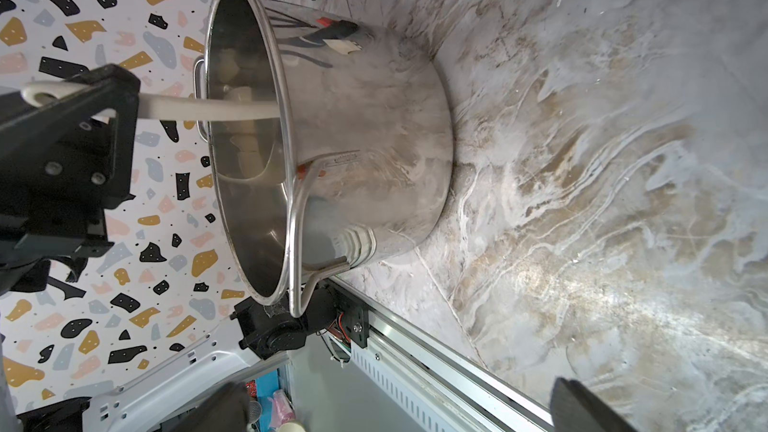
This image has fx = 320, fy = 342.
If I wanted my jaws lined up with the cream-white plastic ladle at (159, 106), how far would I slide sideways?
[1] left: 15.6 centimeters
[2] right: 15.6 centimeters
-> 1
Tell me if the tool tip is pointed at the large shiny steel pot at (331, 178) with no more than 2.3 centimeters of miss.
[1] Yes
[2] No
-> 2
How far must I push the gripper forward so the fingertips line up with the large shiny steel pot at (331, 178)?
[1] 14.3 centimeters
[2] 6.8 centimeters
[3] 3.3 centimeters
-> 1
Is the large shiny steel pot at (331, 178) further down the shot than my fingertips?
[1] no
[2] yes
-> 1
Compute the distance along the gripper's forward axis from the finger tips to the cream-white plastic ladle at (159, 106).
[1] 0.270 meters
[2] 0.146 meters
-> 2
